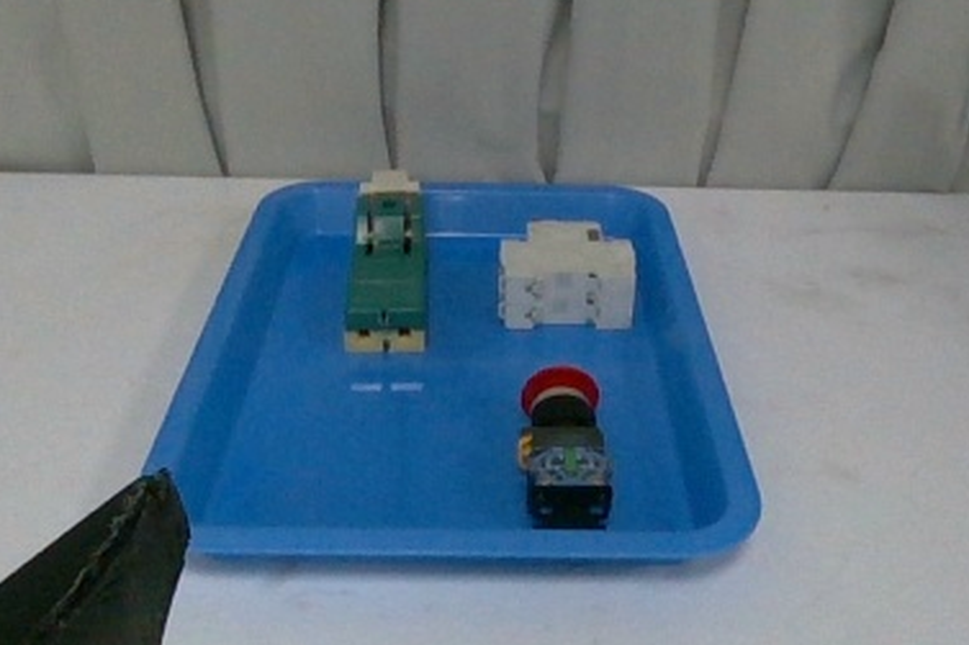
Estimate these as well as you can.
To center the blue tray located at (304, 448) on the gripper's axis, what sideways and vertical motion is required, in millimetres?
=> left 98, down 253
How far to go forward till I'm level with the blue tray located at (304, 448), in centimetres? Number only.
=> 30.9
